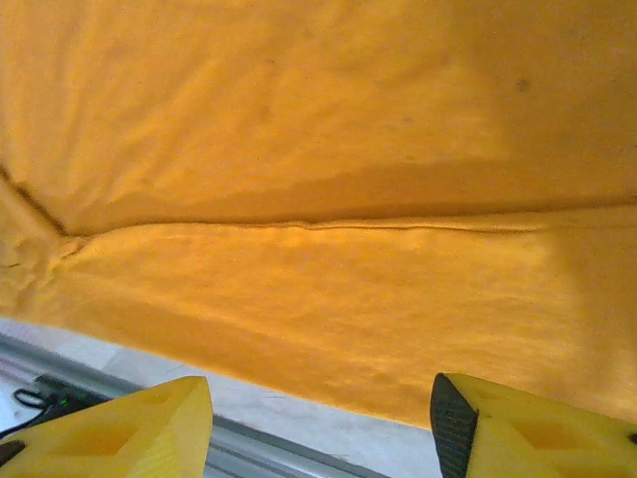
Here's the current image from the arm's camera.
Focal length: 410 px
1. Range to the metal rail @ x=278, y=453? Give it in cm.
29.8 cm
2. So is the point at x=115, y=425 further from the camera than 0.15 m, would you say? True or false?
false
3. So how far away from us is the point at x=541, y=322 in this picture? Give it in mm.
155 mm
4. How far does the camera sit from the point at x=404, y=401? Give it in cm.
20.6 cm
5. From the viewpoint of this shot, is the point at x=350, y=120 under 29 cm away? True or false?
true
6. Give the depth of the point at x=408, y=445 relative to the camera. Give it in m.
0.222 m
